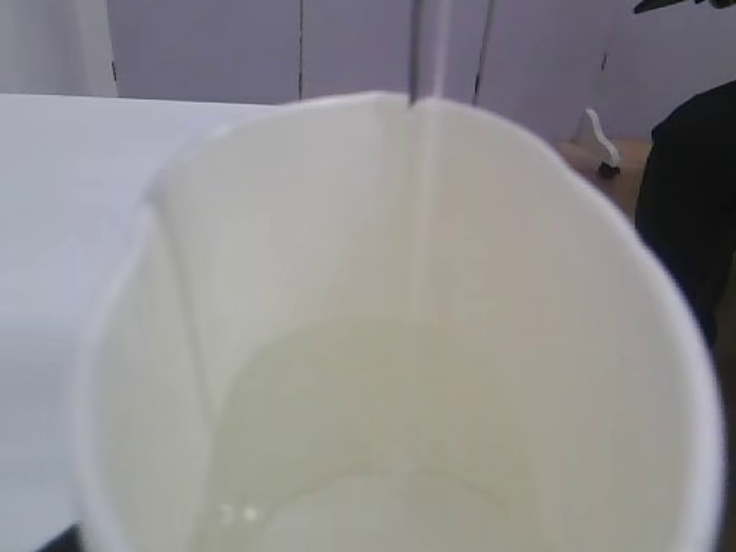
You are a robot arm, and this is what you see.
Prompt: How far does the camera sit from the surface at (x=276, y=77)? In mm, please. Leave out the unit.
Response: 1527

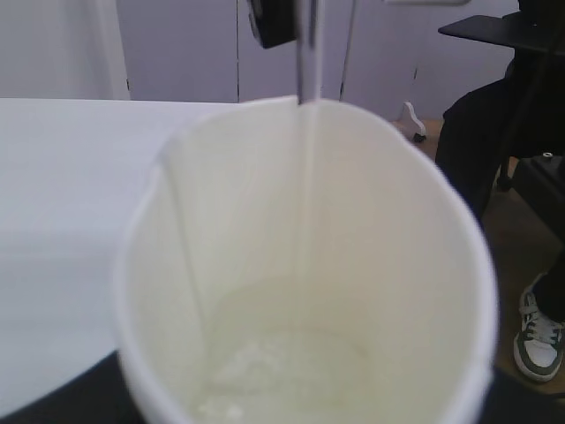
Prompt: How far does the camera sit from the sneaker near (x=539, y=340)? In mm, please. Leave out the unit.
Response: 998

